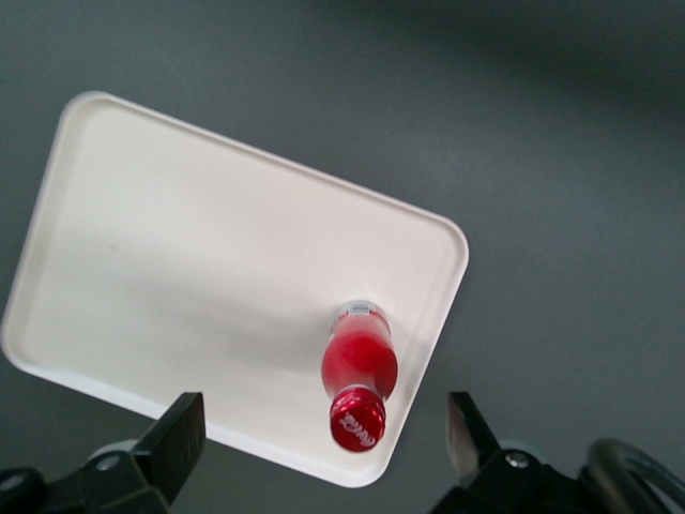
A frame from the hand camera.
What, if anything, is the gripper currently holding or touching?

The gripper is not holding anything.

Is the bottle at pixel (360,375) further back in the scene than the spot at (398,438)?

no

What is the depth value of the spot at (295,426), in centimeters?

38.3

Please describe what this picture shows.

The picture shows a small red bottle with a red cap on a white tray, which rests on a dark gray surface, with the black fingers of a gripper visible along the bottom edge.

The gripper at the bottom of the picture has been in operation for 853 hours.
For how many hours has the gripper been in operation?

The gripper has been in operation for 853 hours.

Check whether the distance from the camera to the tray at pixel (161,278) exceeds 20 centimetres.

yes

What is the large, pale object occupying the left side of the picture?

It is a white rectangular tray with rounded corners.

